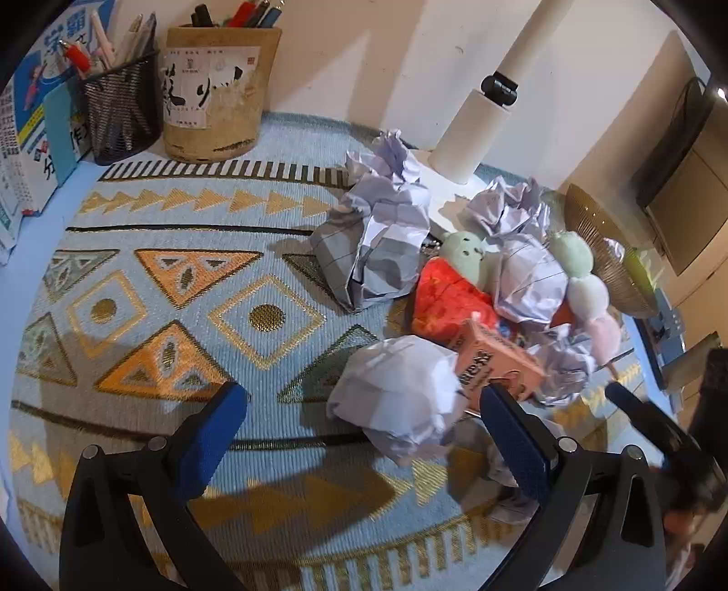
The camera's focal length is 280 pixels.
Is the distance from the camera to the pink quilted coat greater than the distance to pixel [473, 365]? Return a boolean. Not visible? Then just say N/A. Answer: N/A
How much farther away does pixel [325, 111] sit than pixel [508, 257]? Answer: 8cm
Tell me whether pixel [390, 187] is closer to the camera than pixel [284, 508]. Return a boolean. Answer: False
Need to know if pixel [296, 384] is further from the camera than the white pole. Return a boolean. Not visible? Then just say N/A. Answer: False
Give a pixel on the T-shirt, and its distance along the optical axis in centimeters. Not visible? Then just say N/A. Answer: N/A
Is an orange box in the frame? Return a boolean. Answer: True
